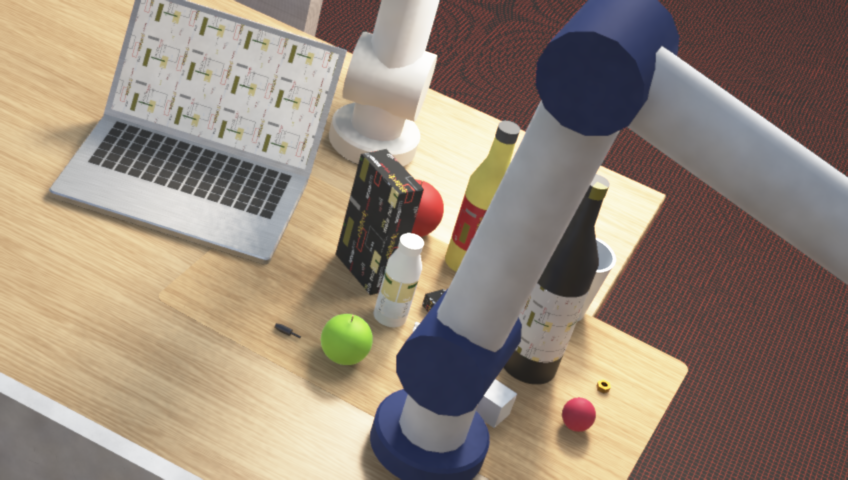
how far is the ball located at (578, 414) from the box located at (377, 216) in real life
36 centimetres.
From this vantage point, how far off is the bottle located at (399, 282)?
188 centimetres.
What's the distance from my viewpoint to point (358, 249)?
196 centimetres.
